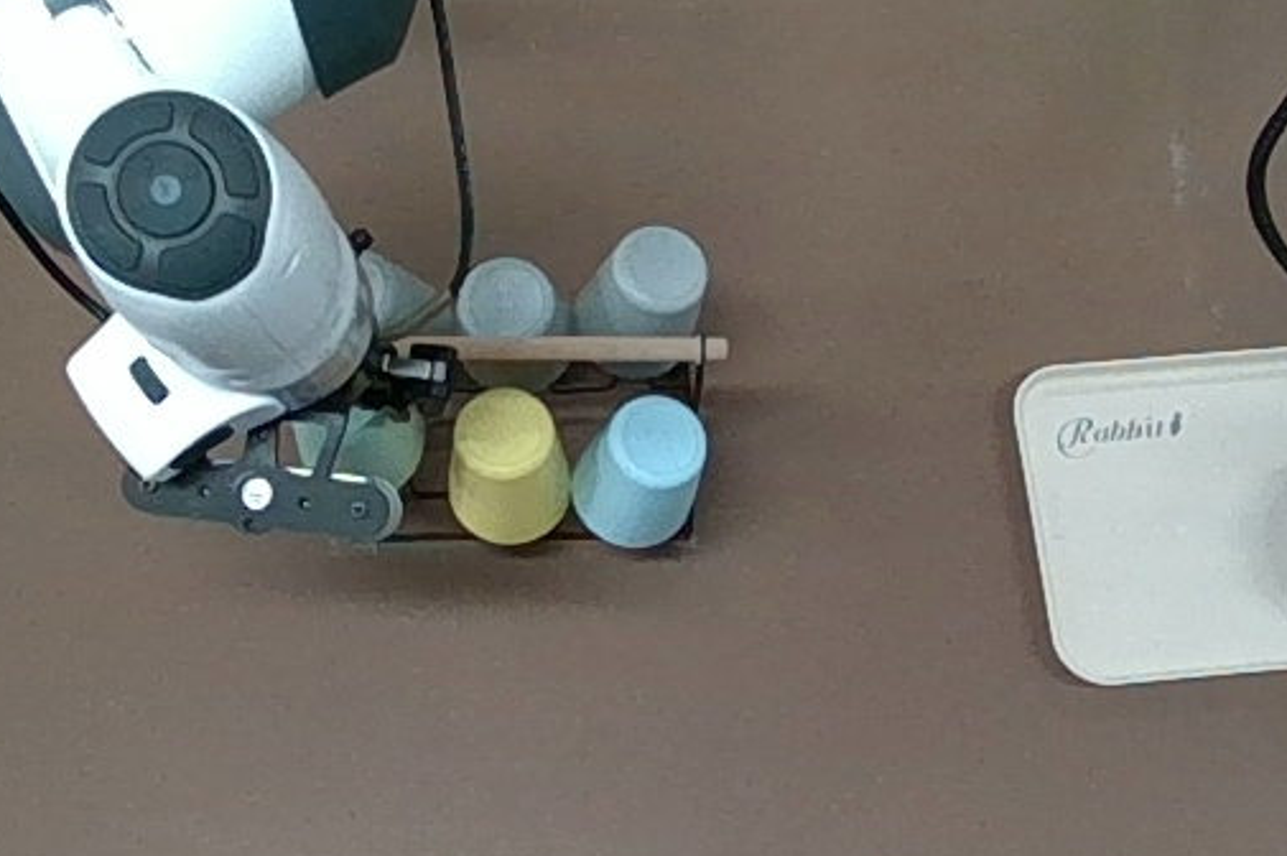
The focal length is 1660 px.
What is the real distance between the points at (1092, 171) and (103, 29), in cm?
81.6
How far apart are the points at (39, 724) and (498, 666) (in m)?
0.296
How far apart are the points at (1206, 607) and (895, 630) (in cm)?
20.4
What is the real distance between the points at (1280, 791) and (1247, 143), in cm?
46.3
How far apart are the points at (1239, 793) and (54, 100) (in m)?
0.833
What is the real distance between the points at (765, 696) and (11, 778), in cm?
48.3
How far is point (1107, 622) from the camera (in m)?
1.083
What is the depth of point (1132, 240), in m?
1.176
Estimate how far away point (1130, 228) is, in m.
1.180
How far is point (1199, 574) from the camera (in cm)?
109.5
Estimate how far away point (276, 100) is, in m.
0.636
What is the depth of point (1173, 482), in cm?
111.6
